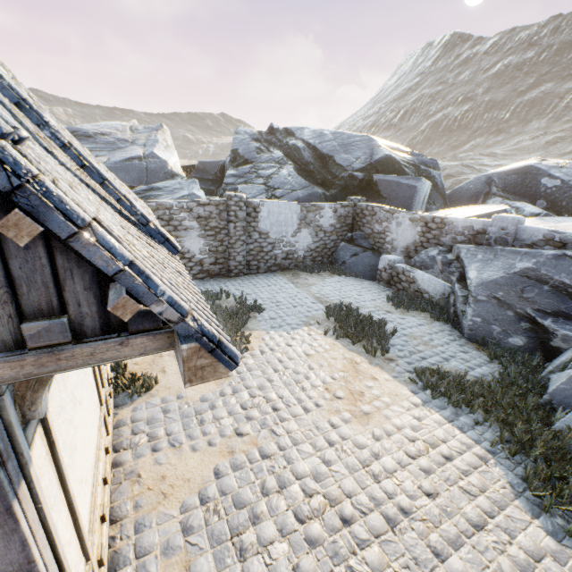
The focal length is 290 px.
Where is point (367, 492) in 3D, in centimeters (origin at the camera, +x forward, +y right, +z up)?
(388, 111, -281)

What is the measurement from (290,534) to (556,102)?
86.3 m

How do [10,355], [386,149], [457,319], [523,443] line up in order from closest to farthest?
1. [10,355]
2. [523,443]
3. [457,319]
4. [386,149]

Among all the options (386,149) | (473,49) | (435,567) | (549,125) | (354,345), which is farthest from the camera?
(473,49)

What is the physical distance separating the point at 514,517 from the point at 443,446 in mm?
1100

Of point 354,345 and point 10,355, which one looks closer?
point 10,355

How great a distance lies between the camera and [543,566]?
127 inches

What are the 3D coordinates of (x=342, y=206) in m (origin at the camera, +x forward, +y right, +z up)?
(13.13, 2.61, 3.63)

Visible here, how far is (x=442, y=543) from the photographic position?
338 centimetres

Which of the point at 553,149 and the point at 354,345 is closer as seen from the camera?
the point at 354,345

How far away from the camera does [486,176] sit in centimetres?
1728

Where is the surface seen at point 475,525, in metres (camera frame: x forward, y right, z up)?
(3.58, 2.38, -3.00)

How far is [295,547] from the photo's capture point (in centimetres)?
326

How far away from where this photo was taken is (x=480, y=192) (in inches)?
687

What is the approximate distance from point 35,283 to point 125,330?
423 millimetres

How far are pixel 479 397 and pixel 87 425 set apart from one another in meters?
6.64

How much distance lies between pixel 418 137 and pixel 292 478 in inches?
3374

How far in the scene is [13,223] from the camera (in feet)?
2.99

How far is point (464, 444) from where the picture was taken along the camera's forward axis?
470 centimetres

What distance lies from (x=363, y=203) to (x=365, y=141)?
6.75m

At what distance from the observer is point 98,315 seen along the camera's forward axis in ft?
4.57

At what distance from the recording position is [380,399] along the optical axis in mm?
5582

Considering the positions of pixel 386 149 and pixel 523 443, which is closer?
pixel 523 443
